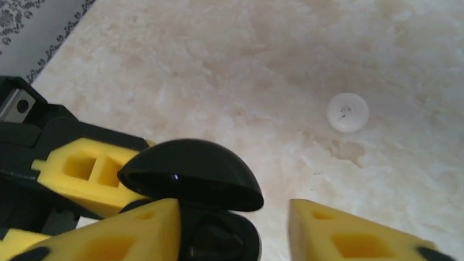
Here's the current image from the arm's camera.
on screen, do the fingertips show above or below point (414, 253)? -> The fingertips appear above point (414, 253) in the image.
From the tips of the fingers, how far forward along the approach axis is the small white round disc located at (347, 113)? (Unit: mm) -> Estimated 255 mm.
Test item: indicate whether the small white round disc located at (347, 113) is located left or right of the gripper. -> Right, that's it.
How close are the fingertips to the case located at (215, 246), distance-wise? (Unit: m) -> roughly 0.012 m
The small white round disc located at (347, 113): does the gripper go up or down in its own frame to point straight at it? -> Move the gripper down.
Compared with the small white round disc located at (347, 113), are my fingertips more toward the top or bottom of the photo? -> The fingertips are nearer the bottom of the photo than the small white round disc located at (347, 113).
